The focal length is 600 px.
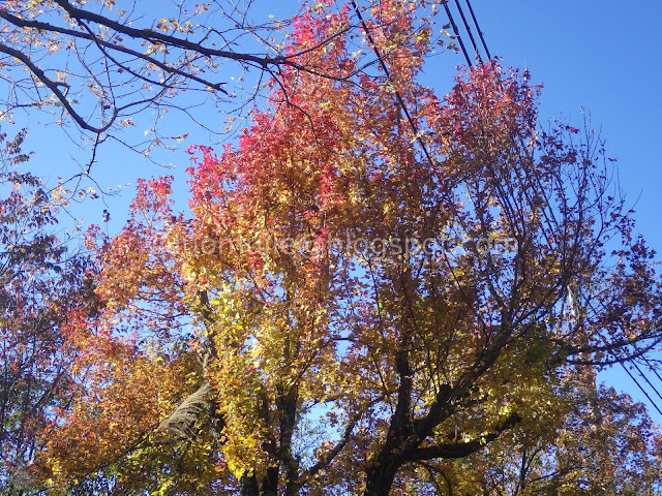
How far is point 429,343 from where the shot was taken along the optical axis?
10.1m

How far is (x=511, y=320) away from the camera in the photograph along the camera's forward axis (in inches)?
373

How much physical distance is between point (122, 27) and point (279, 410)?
687 cm

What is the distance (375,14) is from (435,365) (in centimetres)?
557

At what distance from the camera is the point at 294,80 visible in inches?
281

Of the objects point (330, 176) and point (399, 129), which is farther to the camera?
point (399, 129)

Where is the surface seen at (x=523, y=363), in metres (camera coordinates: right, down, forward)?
(3.04, 1.81, 9.48)

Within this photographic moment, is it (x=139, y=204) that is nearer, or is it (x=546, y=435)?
(x=546, y=435)

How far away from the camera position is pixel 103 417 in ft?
43.1

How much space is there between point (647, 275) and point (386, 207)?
542cm

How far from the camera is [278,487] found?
11.8 m

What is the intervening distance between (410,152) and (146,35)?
6217 millimetres

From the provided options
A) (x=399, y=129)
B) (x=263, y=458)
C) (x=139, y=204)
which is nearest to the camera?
(x=263, y=458)

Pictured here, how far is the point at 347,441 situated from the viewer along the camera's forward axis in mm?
11820

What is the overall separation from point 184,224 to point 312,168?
324 centimetres

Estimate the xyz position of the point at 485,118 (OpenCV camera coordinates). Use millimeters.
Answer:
(2738, -2298, 10672)

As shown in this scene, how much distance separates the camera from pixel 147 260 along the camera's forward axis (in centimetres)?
1367

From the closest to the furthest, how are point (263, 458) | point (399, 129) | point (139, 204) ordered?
point (263, 458) < point (399, 129) < point (139, 204)

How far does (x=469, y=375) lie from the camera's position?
934 cm

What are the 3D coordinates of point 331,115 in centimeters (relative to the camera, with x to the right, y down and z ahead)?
(1, -238, 1078)

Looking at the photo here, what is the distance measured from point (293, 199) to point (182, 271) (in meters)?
2.64

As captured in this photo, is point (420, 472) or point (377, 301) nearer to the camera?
point (377, 301)

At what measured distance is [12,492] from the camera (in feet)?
46.3
